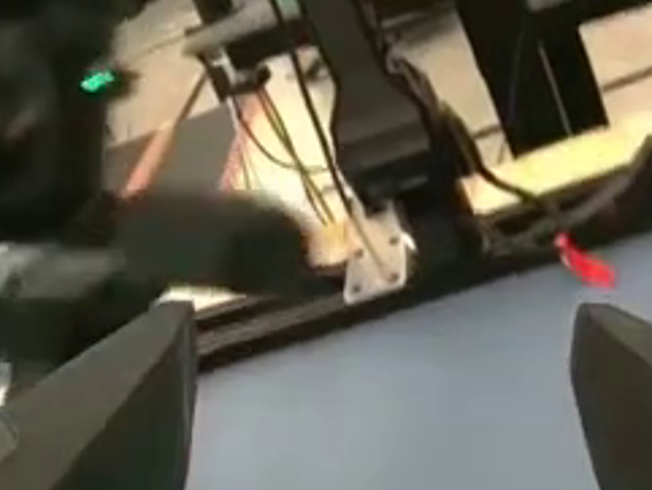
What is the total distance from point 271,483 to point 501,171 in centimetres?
35.9

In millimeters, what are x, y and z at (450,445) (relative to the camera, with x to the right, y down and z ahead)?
(73, 117, 528)

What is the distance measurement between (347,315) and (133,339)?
587 millimetres

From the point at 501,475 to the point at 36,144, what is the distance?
1.131 ft

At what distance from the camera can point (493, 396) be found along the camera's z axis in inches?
21.61

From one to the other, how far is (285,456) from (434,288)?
170 millimetres

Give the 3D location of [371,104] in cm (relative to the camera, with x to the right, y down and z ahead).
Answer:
(3.1, -9.5, 58.8)

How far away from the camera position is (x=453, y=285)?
658mm

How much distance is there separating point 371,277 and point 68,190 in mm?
447

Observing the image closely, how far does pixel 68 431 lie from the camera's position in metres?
0.071

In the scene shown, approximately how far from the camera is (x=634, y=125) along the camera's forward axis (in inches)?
29.49

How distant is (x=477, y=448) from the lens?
0.518m

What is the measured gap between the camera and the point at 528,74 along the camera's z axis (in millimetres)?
1001

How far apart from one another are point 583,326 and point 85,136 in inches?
7.26

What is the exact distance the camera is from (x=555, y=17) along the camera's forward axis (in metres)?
0.934

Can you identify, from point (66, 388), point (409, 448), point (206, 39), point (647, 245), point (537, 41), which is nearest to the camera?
point (66, 388)

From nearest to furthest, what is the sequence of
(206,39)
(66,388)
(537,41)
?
(66,388), (537,41), (206,39)

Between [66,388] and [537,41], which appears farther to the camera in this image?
[537,41]

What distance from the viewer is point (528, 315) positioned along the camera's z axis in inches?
23.68

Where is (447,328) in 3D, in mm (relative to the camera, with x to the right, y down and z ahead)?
(85, 58, 624)

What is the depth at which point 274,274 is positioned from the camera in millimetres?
235

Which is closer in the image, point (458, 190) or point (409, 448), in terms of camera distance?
point (409, 448)
